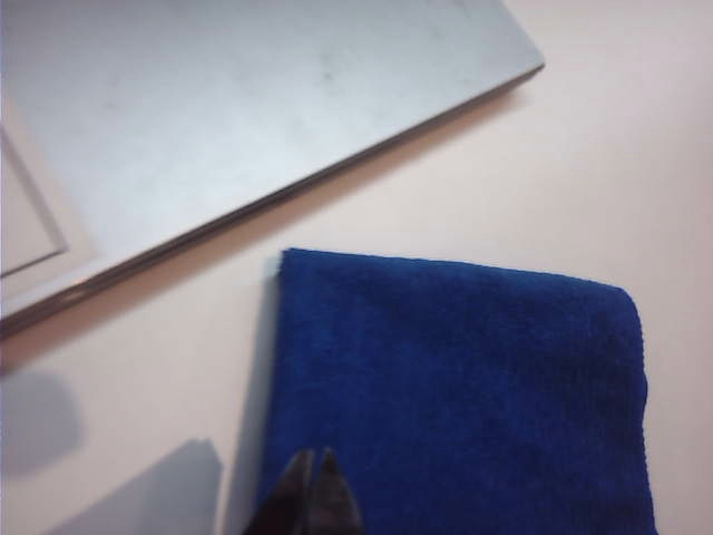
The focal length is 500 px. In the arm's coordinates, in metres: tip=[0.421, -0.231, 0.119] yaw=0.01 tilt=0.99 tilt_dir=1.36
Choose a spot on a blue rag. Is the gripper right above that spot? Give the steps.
Blue rag: at (474, 395)
Spot straight below the gripper: (254, 487)
Offset right in the picture: about 0.075 m
Offset up in the picture: about 0.034 m
Picture right, in the arm's axes = (cos(yaw), sin(yaw)) = (cos(0.01), sin(0.01)) = (1.000, 0.010)
Picture up, in the arm's axes = (-sin(yaw), cos(yaw)) = (-0.010, 1.000)
Move = offset right * picture right + offset up * picture up = 0.075 * (1.000, 0.010) + 0.034 * (-0.010, 1.000) = (0.075, 0.035) m
New position = tip + move = (0.421, -0.231) + (0.075, 0.035) = (0.496, -0.196) m
Distance to move = sqrt(0.075^2 + 0.035^2) = 0.083 m
Lined up (within 0.02 m)? 0.083 >= 0.02, so no
